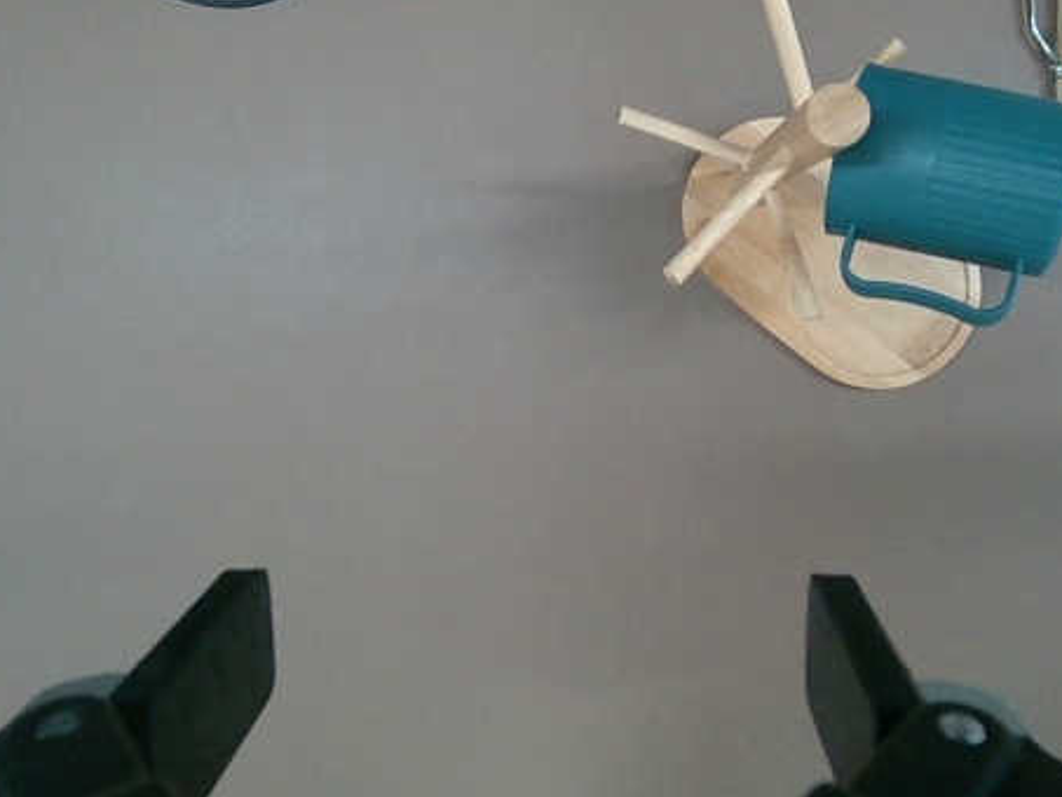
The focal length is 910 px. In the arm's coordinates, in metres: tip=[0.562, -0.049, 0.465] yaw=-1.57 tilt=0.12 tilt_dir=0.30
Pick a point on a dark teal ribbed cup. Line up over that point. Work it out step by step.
Dark teal ribbed cup: pixel (967, 169)
Spot straight below the gripper: (608, 393)
Error right in the picture ≈ 0.156 m
Error up in the picture ≈ 0.112 m
Picture right, in the arm's axes = (cos(yaw), sin(yaw)) = (cos(-1.57), sin(-1.57)) = (0.001, -1.000)
Picture up, in the arm's axes = (-sin(yaw), cos(yaw)) = (1.000, 0.001)
Move = error right * picture right + error up * picture up = 0.156 * (0.001, -1.000) + 0.112 * (1.000, 0.001) = (0.112, -0.156) m
New position = tip + move = (0.562, -0.049) + (0.112, -0.156) = (0.674, -0.205) m
Length of the move = sqrt(0.112^2 + (-0.156)^2) = 0.192 m
Already lined up (within 0.02 m)? 0.192 >= 0.02, so no
